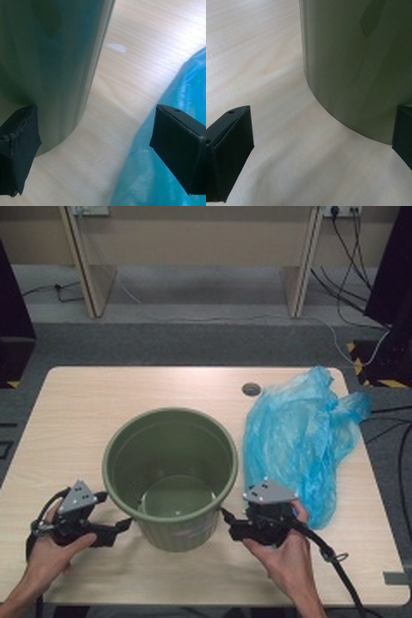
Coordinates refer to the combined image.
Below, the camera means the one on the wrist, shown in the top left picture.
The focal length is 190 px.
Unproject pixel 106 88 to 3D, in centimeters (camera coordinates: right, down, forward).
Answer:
(0.4, -1.7, 22.6)

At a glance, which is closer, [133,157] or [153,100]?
[133,157]

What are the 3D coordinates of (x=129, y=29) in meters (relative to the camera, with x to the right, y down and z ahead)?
(0.041, -0.118, 0.307)

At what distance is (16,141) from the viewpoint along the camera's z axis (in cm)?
6.3

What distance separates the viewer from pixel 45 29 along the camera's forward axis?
75 mm

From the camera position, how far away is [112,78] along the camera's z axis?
0.777 ft

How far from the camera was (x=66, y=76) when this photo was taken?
0.356 feet

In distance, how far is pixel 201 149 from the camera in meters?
0.077

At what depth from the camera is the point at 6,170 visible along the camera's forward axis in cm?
6.0

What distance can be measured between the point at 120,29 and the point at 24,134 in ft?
0.896

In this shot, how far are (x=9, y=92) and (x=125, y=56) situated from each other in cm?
21.3

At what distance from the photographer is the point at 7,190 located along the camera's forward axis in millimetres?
63

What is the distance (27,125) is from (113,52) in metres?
0.214

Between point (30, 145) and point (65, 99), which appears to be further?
point (65, 99)

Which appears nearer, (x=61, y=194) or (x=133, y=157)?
(x=61, y=194)

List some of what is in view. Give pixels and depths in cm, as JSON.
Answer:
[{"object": "bucket", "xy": [4, 51], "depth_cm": 7.3}]

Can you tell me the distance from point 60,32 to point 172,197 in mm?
137

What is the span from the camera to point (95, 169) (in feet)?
0.550
